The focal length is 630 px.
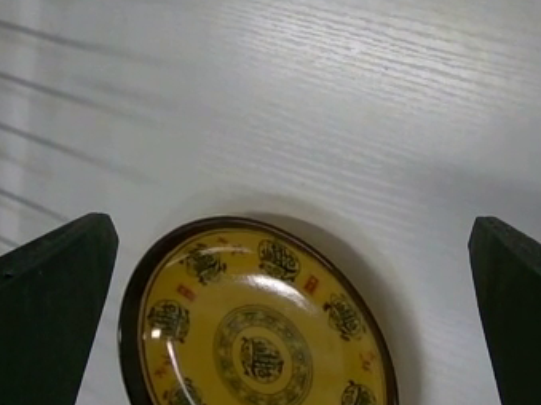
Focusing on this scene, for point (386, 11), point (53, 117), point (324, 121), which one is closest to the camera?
point (386, 11)

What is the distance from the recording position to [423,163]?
254 millimetres

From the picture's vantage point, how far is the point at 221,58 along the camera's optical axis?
293 millimetres

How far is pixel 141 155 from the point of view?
32.7 centimetres

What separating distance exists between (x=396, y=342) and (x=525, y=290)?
172 millimetres

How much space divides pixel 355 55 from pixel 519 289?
6.56 inches

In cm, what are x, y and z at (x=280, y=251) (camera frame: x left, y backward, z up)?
(-0.5, -28.6, -2.2)

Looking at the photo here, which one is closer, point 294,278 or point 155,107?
point 294,278

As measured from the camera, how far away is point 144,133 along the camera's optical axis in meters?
0.32

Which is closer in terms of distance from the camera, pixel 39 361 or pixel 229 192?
pixel 39 361

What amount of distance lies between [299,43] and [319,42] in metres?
0.01

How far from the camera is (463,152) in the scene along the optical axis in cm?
24.5

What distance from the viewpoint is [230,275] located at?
0.31 m

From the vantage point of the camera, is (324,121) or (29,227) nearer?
(324,121)

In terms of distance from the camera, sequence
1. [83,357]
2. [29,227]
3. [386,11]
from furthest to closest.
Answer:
[29,227] > [386,11] > [83,357]

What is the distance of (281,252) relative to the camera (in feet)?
0.94

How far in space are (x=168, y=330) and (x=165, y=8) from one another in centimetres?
16.3

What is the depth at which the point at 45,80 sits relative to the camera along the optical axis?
0.35 metres

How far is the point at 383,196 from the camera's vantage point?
0.869 ft

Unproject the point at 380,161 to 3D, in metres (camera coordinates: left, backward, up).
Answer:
(-0.047, -0.263, 0.017)

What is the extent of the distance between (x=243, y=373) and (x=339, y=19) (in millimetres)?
175

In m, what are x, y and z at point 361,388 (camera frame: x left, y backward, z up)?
(-0.040, -0.282, -0.082)

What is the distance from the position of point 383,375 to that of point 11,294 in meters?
0.19
